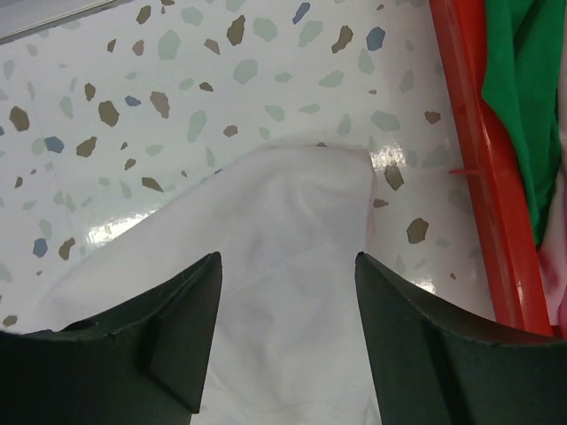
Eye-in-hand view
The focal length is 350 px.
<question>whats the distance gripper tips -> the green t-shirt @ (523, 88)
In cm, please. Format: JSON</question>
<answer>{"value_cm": 16.1}</answer>
